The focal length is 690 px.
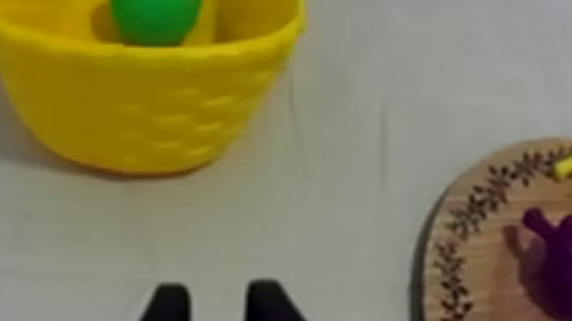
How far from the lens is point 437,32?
2.018 ft

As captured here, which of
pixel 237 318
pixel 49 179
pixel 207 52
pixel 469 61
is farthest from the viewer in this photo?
pixel 469 61

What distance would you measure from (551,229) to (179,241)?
239mm

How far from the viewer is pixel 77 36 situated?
1.674 ft

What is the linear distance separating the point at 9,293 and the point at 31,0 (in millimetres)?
209

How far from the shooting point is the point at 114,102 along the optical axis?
371 millimetres

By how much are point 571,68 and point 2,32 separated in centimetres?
50.7

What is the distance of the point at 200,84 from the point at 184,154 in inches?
2.64

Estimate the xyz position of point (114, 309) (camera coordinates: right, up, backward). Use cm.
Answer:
(-9.7, -8.5, -37.8)

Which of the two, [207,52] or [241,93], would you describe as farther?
[241,93]

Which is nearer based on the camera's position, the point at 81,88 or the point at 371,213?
the point at 81,88

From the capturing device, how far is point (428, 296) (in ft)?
1.33

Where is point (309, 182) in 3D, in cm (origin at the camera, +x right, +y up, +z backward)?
(1.6, -1.5, -46.9)

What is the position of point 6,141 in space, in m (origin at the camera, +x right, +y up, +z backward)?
(-0.193, 0.014, -0.449)

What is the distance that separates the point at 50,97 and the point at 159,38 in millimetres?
130

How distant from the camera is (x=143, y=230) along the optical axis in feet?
1.38

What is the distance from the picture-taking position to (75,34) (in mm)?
510

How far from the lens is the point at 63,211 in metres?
0.42

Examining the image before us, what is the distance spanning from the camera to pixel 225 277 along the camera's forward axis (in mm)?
408

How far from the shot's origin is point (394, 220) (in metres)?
0.46

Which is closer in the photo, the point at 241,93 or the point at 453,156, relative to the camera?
the point at 241,93

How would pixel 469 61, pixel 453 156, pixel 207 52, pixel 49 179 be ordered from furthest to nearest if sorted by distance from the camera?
pixel 469 61, pixel 453 156, pixel 49 179, pixel 207 52

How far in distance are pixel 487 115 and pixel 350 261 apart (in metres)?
0.20
